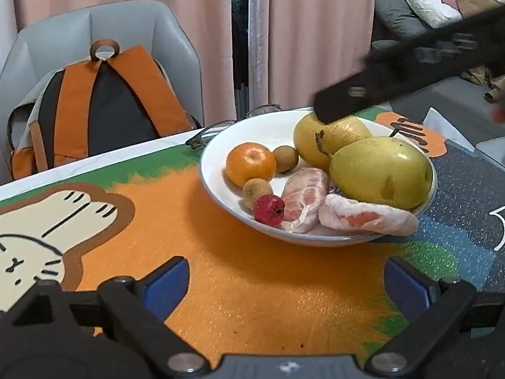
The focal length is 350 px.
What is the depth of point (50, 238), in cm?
25.2
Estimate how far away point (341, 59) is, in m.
1.883
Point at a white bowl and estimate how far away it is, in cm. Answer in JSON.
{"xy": [272, 131], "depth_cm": 36.3}
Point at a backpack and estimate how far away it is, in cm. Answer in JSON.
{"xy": [96, 106], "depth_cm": 55.1}
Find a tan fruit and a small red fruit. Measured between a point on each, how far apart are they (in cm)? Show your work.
Tan fruit: pixel (256, 188), depth ≈ 27.5 cm
Small red fruit: pixel (269, 207), depth ≈ 25.1 cm
Offset across the image ≈ 1.7 cm
Depth offset = 27.5 − 25.1 = 2.4 cm
Straight-line distance = √(offset across the image² + depth offset²) = √(1.7² + 2.4²) = 2.9 cm
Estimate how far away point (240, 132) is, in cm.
34.4
